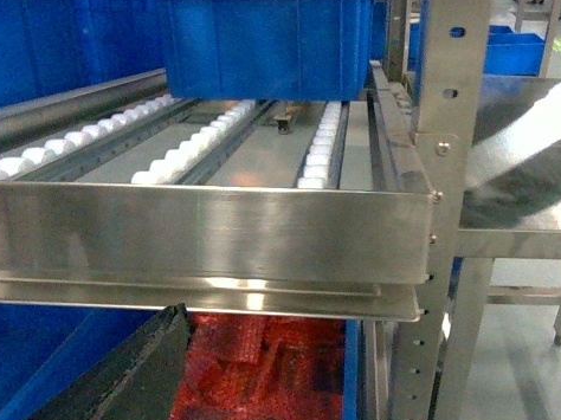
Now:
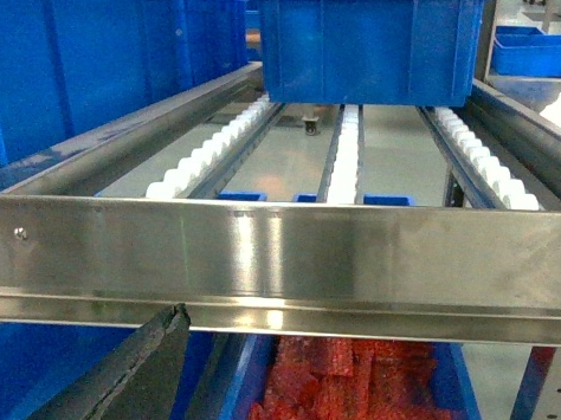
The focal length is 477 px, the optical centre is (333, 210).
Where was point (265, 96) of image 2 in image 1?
[167, 93]
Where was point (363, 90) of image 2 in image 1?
[257, 85]
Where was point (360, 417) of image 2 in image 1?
[254, 401]
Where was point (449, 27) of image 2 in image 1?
[333, 24]
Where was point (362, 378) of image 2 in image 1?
[267, 364]
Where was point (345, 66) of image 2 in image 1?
[238, 62]
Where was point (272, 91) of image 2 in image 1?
[173, 88]
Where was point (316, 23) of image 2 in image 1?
[206, 20]
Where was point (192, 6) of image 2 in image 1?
[98, 5]
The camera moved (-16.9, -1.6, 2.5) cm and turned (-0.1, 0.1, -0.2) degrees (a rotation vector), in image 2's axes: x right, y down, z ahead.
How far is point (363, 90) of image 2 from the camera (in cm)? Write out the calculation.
In image 1: (257, 85)
Lens distortion: small
Without the rotation = (257, 85) rotated by (0.1, -0.1, 0.2) degrees = (257, 84)
Disparity in x = 257 - 363 = -106 px
Pixels from centre = 257 - 333 = -76 px
Depth = (focal length * move right - pixels from centre * move ahead) / disparity = (477 * (-16.9) - (-76) * 2.5) / (-106) = (-8061.3 - (-190)) / (-106) = -7871.3 / (-106) = 74.3 cm
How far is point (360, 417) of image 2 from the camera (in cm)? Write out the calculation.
In image 1: (254, 401)
Lens distortion: small
Without the rotation = (254, 401) rotated by (0.1, -0.1, 0.2) degrees = (253, 400)
Disparity in x = 253 - 360 = -107 px
Pixels from centre = 253 - 333 = -80 px
Depth = (focal length * move right - pixels from centre * move ahead) / disparity = (477 * (-16.9) - (-80) * 2.5) / (-107) = (-8061.3 - (-200)) / (-107) = -7861.3 / (-107) = 73.5 cm
